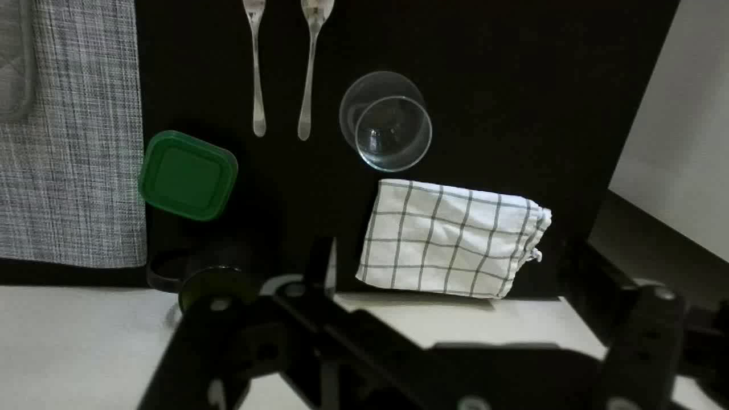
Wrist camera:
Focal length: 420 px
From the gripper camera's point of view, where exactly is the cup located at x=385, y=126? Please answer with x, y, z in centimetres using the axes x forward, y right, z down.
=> (46.1, 2.1, -8.9)
